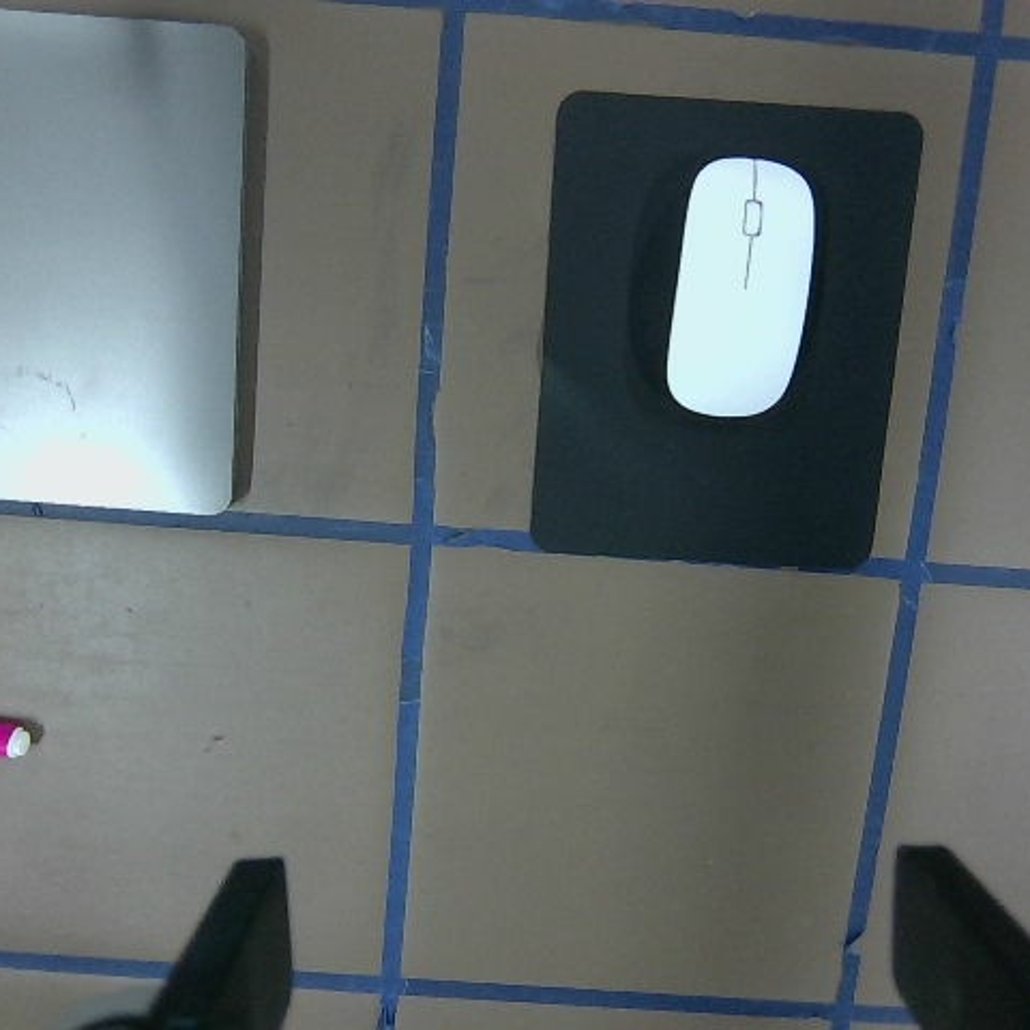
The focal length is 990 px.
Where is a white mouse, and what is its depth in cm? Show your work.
Pixel: (752, 213)
Edge pixels: (725, 415), (759, 160)
Size in the image = sqrt((759 - 725)^2 + (415 - 160)^2) = 257 px
Real size: about 11.2 cm
Depth = focal length * real size / size in the image = 990 * 11.2 / 257 = 43.1 cm
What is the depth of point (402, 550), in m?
0.476
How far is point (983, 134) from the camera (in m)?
0.447
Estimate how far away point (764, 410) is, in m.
0.467
